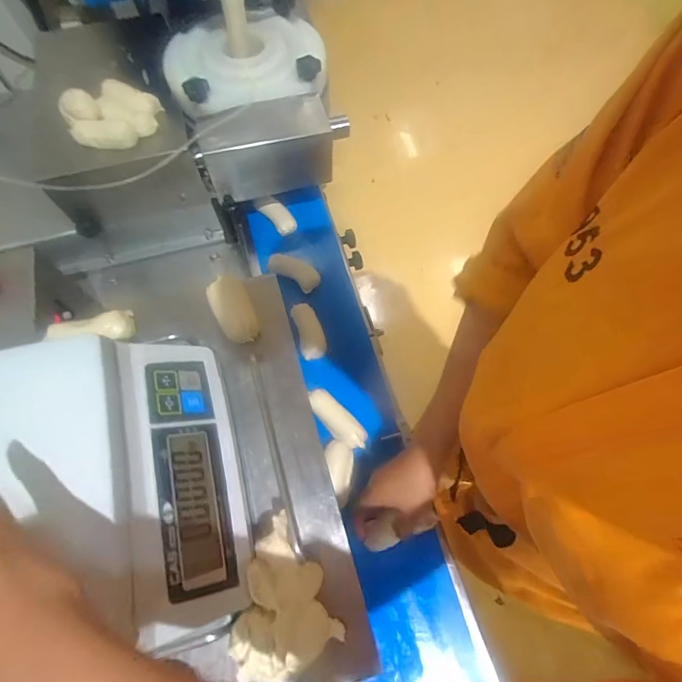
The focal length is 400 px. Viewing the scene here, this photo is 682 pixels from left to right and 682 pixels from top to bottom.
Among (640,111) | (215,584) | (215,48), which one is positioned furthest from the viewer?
(215,48)

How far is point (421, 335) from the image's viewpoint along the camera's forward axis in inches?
65.60

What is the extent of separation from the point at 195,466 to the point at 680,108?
1.353 feet

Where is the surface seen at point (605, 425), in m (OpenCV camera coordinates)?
(0.123, 0.039, 0.185)

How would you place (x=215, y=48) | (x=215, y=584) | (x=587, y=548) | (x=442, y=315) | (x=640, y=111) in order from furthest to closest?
(x=442, y=315)
(x=215, y=48)
(x=215, y=584)
(x=640, y=111)
(x=587, y=548)

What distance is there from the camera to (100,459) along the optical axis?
1.180 feet

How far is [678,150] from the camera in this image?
0.619ft

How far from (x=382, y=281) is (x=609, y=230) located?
134.1 centimetres

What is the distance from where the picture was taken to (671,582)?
0.165 metres

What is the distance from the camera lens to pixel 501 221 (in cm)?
36.8

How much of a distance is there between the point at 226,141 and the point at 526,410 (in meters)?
0.555

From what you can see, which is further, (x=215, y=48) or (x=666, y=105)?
(x=215, y=48)

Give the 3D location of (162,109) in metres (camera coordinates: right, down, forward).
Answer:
(-0.276, -0.358, 0.617)

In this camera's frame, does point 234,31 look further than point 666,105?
Yes

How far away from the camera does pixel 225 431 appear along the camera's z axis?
1.290 ft

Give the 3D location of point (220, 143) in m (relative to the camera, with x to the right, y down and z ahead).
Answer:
(-0.176, -0.288, 0.582)

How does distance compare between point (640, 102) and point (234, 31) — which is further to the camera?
point (234, 31)

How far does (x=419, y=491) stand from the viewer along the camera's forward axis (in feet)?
1.444

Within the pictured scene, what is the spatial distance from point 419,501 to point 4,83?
72.57 inches

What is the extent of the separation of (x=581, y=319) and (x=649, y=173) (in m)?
0.078

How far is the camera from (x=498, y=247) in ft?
1.240

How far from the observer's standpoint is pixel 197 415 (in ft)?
1.249

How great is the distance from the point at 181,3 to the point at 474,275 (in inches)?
24.62
